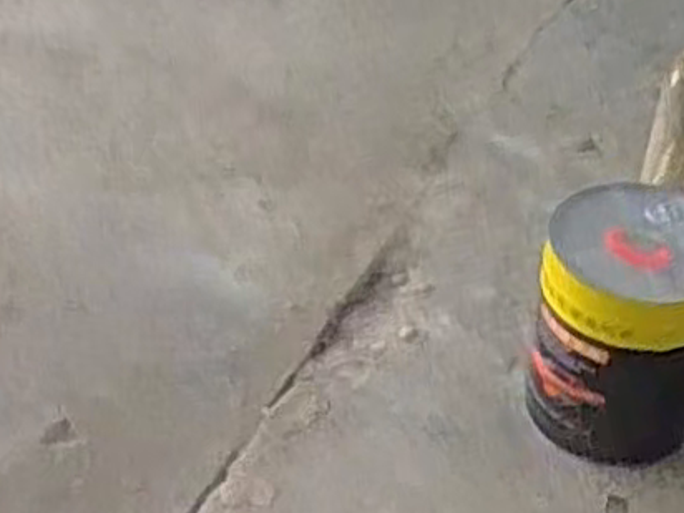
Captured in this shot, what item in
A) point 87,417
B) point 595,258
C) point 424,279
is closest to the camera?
point 595,258

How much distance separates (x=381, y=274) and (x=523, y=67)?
739 mm

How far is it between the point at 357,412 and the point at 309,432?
0.277 ft

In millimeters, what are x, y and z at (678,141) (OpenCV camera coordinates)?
(543, -184, 1804)

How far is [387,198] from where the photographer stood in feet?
6.827

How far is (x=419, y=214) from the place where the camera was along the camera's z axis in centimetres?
204.5

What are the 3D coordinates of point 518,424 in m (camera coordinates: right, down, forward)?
(0.280, 0.265, 1.744)

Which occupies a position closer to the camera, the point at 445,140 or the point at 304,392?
the point at 304,392

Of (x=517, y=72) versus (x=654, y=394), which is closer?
(x=654, y=394)

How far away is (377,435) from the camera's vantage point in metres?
1.749

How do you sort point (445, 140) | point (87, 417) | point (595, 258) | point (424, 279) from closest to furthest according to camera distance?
1. point (595, 258)
2. point (87, 417)
3. point (424, 279)
4. point (445, 140)

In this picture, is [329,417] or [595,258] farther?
[329,417]

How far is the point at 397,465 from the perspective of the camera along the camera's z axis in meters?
1.709

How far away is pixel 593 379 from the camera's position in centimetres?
158.9

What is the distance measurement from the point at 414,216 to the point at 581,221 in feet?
1.707

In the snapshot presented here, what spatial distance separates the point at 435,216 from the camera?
2.031 m

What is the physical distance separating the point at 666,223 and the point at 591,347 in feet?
0.663

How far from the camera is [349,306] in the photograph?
1907mm

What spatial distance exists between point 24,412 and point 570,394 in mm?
849

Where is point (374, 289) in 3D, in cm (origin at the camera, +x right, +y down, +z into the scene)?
(5.7, 5.9, 195.1)

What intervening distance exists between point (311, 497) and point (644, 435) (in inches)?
19.82

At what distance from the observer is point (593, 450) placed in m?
1.680

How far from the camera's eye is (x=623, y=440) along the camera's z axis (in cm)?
164.1
